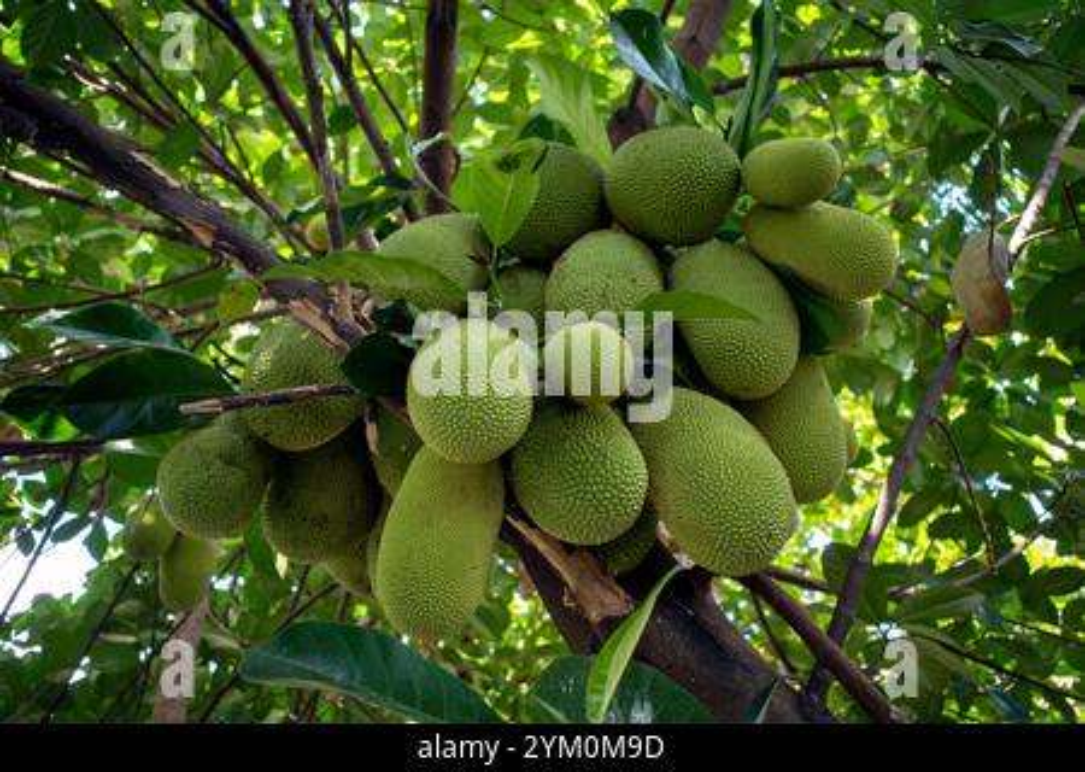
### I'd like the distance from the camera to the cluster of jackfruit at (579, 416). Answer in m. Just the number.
2.40

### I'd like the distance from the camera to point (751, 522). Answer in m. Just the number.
2.37

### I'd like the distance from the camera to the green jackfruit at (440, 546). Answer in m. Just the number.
2.39

